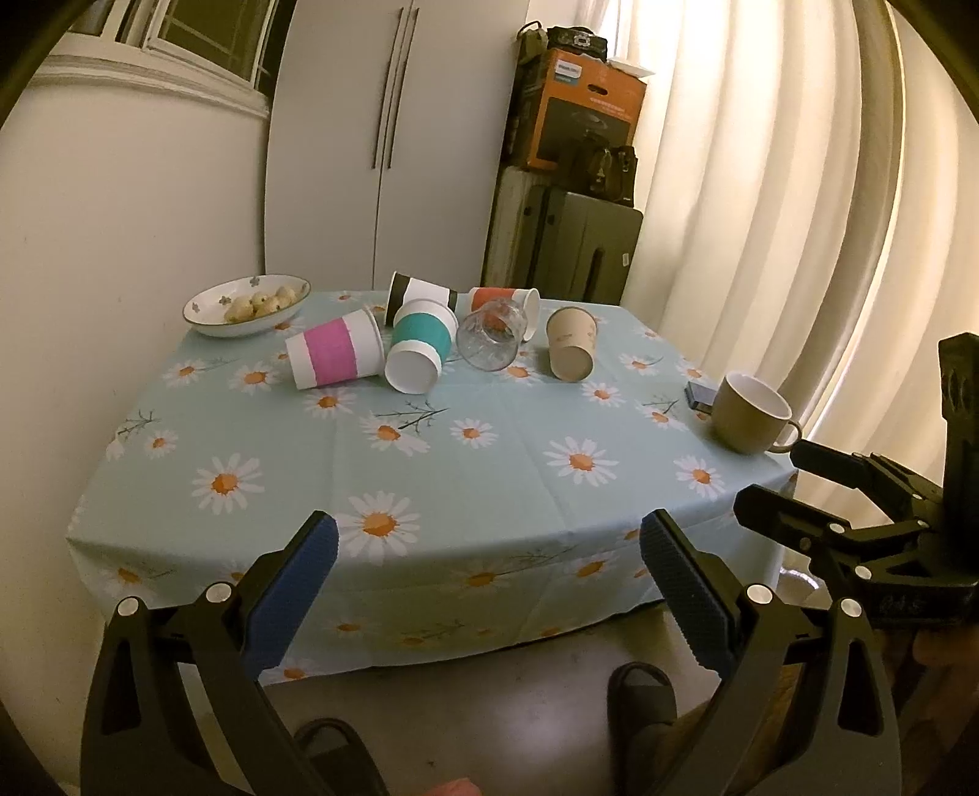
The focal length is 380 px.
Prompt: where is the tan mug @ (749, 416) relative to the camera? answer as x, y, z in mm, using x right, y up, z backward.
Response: (285, -7, -347)

